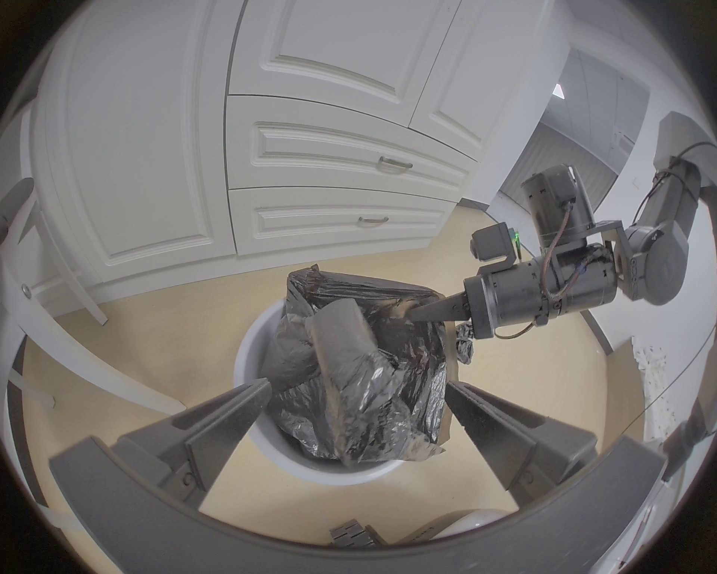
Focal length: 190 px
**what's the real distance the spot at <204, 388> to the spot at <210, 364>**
Approximately 5.6 cm

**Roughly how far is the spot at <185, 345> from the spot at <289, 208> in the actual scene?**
Approximately 41.0 cm

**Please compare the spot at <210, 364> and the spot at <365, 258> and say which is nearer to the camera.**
The spot at <210, 364>

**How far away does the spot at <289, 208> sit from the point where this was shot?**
Approximately 43.3 cm

